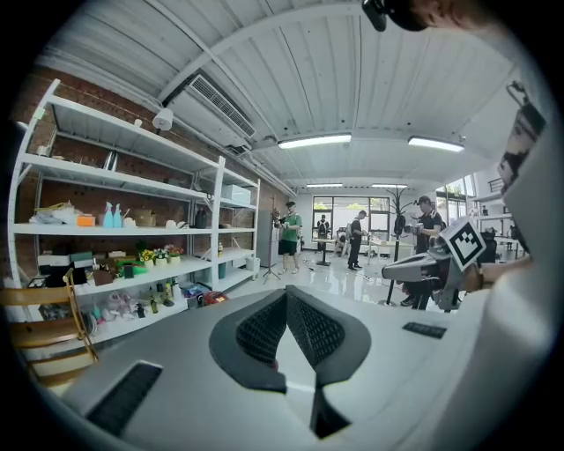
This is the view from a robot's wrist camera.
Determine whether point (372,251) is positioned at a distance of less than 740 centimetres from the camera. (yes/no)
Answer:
Yes.
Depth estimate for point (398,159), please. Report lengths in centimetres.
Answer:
253.1 centimetres.
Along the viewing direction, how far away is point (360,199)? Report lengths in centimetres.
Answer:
548.8 centimetres.
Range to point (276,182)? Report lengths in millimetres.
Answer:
4227 millimetres.
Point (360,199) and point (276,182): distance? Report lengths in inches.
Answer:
155.6 inches.
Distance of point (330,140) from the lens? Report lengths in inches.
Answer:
70.8 inches.
